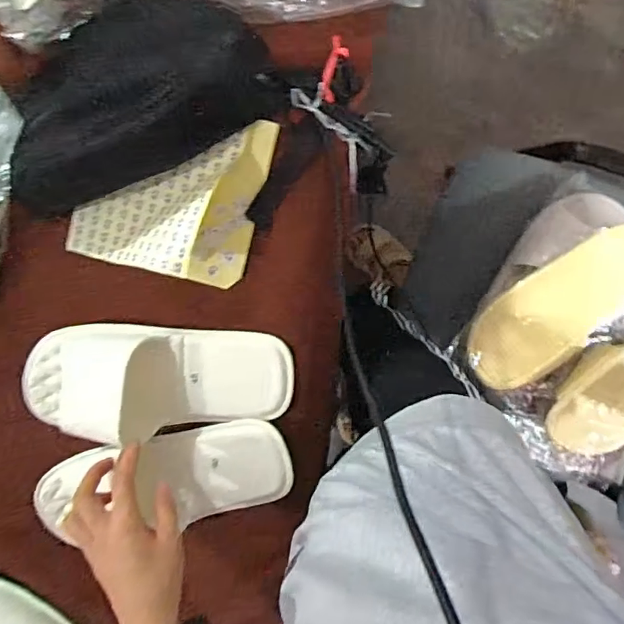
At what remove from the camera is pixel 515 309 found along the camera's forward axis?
687 mm

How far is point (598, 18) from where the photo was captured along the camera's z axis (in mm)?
1124

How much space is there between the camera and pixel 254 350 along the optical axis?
21.32 inches

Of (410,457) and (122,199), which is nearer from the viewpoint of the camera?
(410,457)

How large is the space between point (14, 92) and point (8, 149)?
0.053 meters

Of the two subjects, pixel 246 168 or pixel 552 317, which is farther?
pixel 552 317

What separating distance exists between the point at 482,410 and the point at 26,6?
1.745ft

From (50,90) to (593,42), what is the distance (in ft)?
3.720

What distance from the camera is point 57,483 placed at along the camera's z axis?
22.36 inches

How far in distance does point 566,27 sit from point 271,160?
97.8 centimetres

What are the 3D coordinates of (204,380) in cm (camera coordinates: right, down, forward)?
(-10.9, 7.0, 54.9)

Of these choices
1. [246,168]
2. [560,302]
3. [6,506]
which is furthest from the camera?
[6,506]

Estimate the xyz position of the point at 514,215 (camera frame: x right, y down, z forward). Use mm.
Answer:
(281, -134, 734)

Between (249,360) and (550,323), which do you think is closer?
(249,360)

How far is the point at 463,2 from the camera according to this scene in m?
1.191

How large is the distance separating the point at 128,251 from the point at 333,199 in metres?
0.210

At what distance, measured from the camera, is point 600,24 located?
1.128 meters

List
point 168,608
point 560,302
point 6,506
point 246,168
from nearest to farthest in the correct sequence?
point 168,608, point 246,168, point 560,302, point 6,506

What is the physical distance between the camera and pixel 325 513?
47.7 cm

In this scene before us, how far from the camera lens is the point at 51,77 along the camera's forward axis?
505mm

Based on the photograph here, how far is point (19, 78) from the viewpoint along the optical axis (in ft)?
1.633

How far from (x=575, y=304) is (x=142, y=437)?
1.732 ft

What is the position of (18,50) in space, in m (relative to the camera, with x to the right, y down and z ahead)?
(-0.266, -0.237, 0.492)
